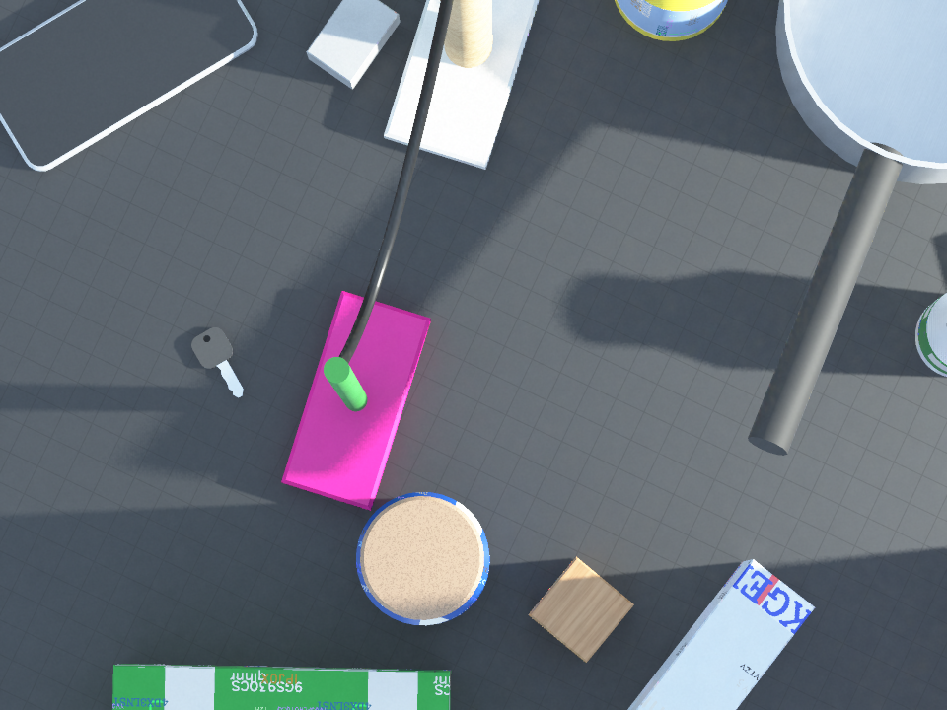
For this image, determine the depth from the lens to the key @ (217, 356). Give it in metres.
~2.11 metres.
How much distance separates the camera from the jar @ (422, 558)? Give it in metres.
~2.00 metres.
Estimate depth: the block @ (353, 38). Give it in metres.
~2.10 metres.
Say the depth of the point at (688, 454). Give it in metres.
~2.11 metres.
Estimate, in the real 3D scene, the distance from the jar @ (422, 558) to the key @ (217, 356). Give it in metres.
~0.19 metres.
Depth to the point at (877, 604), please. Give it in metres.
~2.10 metres.
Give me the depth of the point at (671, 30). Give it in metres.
~2.08 metres.
